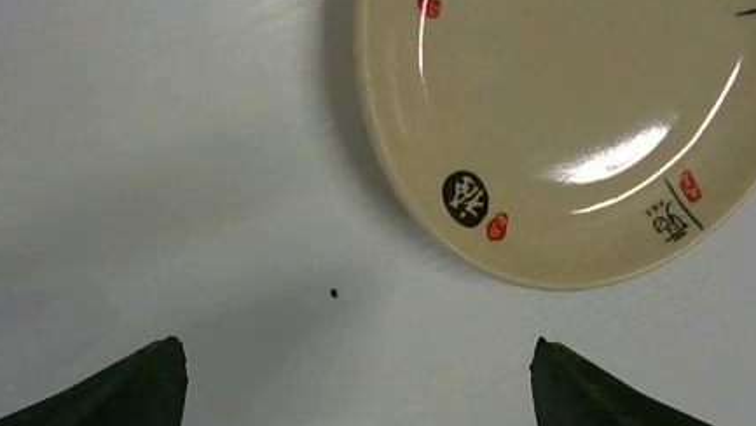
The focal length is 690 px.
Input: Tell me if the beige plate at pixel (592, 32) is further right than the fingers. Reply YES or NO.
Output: YES.
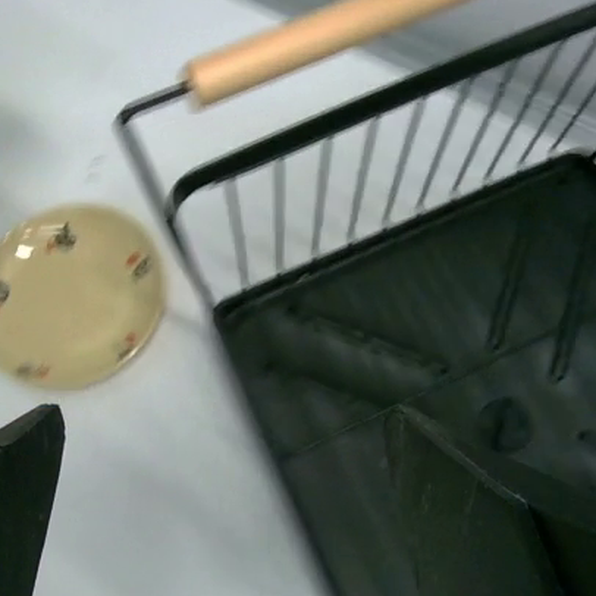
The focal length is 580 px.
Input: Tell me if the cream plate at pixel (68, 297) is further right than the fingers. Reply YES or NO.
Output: NO.
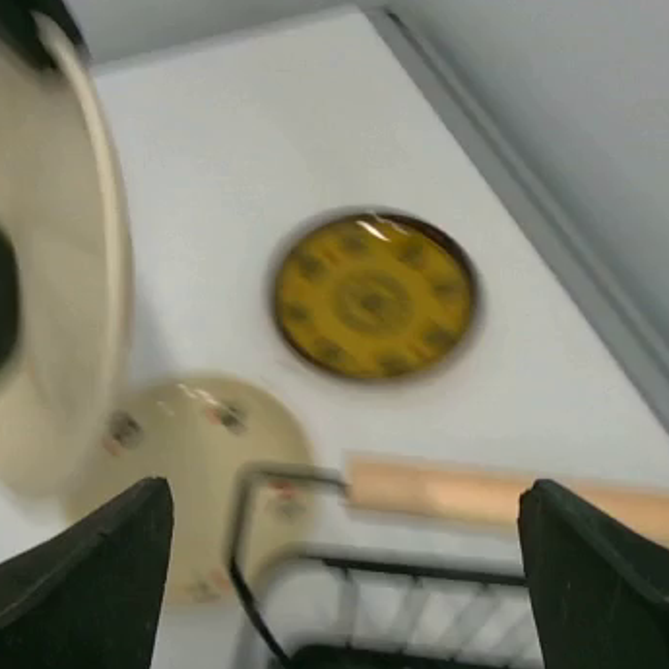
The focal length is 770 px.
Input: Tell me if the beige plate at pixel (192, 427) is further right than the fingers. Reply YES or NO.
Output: NO.
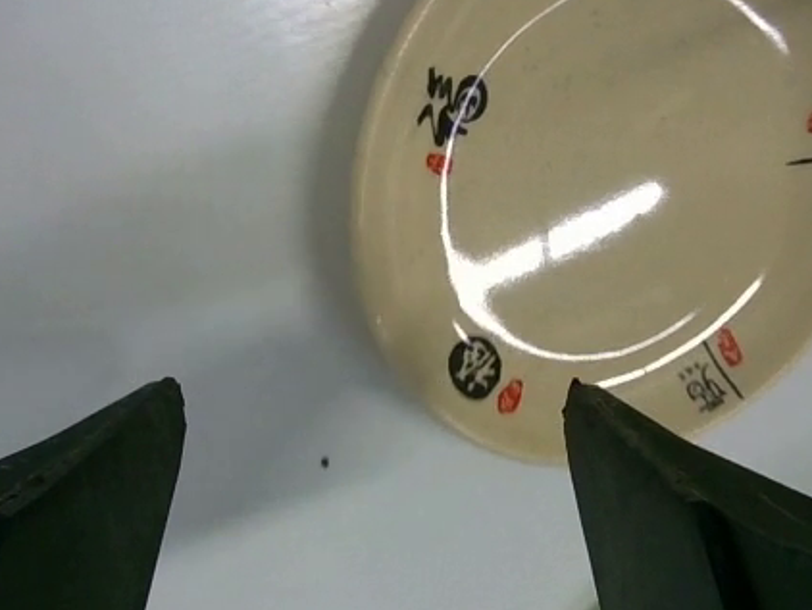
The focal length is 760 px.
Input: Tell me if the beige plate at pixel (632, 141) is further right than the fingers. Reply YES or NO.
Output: YES.
